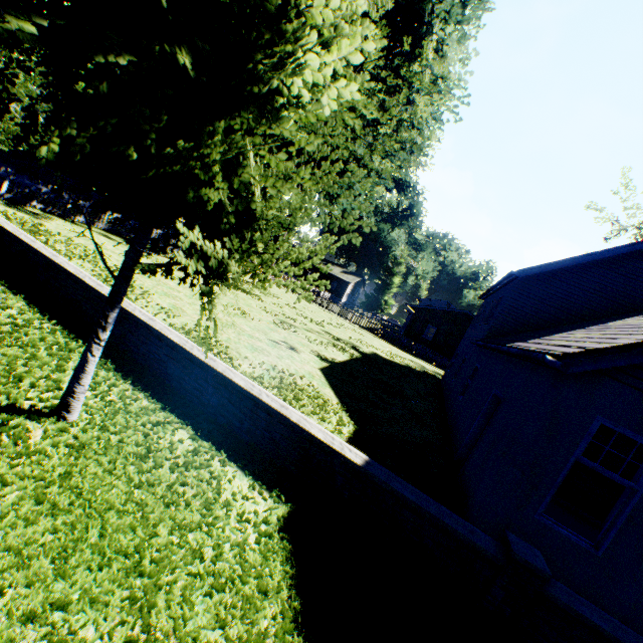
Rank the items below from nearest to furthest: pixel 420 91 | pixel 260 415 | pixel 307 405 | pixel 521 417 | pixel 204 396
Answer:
pixel 260 415, pixel 204 396, pixel 521 417, pixel 307 405, pixel 420 91

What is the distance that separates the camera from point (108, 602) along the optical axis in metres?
2.39

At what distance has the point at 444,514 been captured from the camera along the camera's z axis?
13.9 feet

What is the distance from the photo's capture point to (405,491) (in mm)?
4379

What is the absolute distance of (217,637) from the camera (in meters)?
2.54

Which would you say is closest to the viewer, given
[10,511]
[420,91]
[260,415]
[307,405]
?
[10,511]

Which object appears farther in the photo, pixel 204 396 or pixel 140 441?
pixel 204 396

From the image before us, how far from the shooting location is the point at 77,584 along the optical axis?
242 cm

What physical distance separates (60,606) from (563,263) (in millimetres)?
17255

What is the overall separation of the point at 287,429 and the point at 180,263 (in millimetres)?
2886

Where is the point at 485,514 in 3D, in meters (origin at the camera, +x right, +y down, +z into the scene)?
(2.99, 3.52, 5.86)

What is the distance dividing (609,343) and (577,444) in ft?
5.85

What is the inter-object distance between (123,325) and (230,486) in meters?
3.89

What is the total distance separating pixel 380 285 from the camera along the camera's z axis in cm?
6319

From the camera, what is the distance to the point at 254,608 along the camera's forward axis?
2.85 m

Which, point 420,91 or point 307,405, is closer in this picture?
point 307,405

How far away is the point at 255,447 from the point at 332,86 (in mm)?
4712

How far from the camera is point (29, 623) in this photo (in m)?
2.11

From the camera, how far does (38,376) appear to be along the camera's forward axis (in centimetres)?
442

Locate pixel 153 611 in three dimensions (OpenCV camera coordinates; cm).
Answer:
(-127, 219, 243)

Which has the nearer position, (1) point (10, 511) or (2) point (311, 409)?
(1) point (10, 511)

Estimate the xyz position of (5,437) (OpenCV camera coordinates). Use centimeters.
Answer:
(-327, 120, 332)

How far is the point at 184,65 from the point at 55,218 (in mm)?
16751
